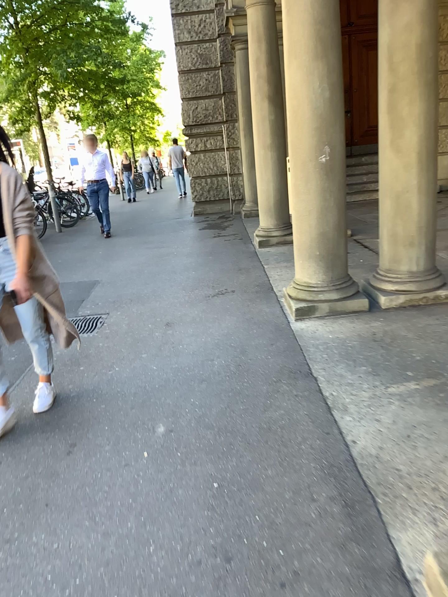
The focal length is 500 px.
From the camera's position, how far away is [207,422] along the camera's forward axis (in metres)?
2.57

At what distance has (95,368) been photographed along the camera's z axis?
3.45 meters

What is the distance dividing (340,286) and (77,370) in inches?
81.0

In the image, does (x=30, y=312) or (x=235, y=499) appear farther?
(x=30, y=312)

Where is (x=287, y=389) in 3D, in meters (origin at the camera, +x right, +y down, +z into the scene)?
(0.35, 0.52, 2.80)

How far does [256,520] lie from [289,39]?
119 inches

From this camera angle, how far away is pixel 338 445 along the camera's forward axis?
2.23m

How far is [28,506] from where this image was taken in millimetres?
2076

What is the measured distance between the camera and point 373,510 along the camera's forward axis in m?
1.83

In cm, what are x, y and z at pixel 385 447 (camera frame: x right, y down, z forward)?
(70, 66, 217)

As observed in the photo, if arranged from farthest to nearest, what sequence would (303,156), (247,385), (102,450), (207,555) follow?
(303,156) > (247,385) > (102,450) > (207,555)

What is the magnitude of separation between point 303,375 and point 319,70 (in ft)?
6.82

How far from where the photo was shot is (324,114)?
140 inches

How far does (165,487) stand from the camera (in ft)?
6.90

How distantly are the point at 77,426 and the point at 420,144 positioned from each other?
2921mm

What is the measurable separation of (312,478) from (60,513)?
40.5 inches

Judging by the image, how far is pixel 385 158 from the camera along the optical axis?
3.76 m

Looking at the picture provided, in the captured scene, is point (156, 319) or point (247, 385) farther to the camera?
point (156, 319)

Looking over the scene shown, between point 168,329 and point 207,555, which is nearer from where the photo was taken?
point 207,555

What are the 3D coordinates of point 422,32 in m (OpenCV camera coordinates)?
(1.33, -1.78, 3.36)

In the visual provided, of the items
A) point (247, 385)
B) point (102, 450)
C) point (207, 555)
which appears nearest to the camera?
point (207, 555)

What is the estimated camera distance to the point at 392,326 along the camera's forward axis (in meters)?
3.46

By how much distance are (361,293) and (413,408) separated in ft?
4.96
